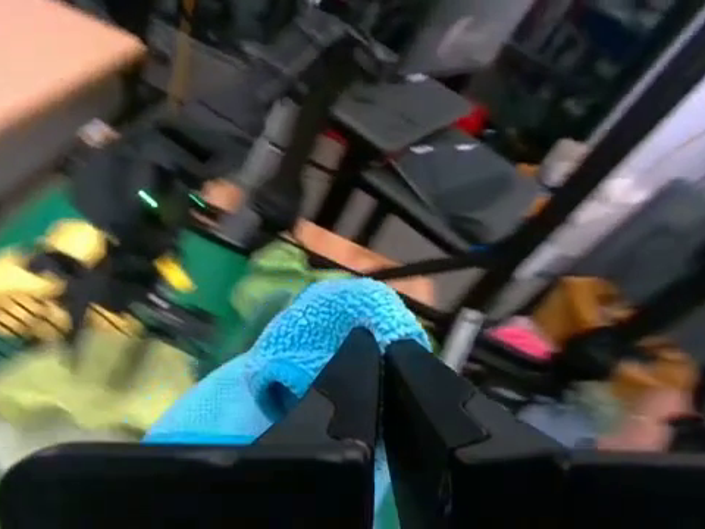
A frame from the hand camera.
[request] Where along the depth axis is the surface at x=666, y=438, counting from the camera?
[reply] ~53.1 centimeters
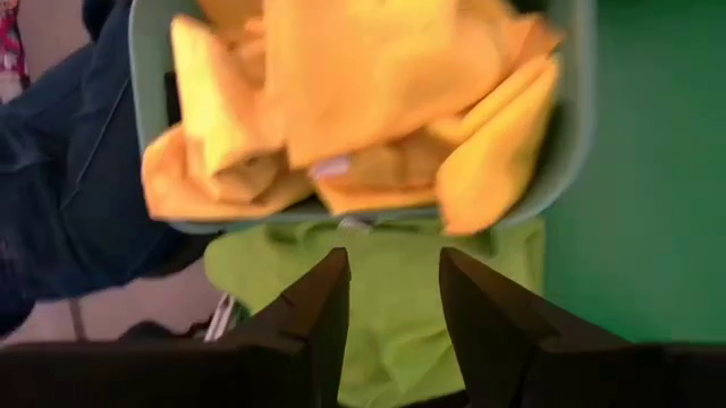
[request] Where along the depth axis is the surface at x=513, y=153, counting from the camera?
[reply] ~18.0 centimeters
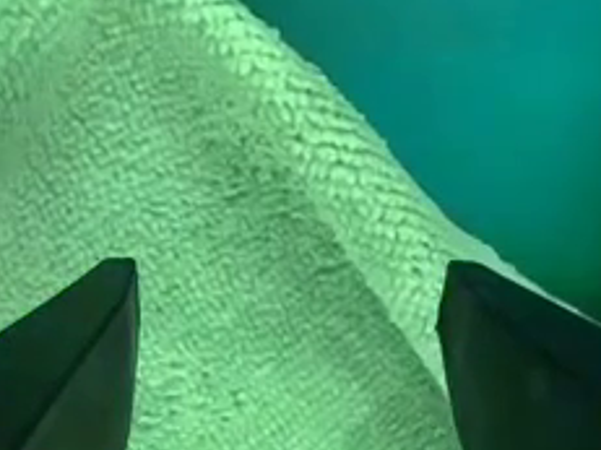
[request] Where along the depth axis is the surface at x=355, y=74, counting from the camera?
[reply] ~14.0 centimeters
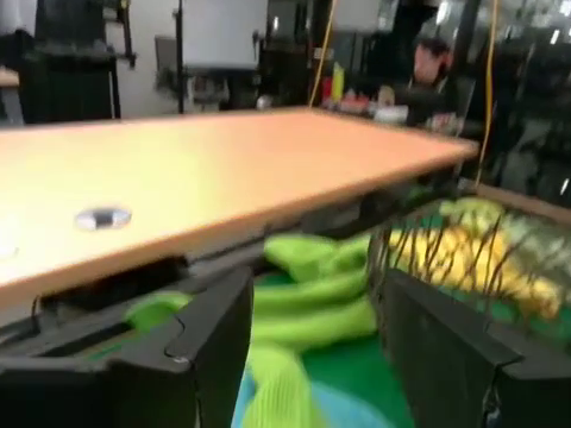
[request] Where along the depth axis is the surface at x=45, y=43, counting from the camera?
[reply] ~274.9 centimeters
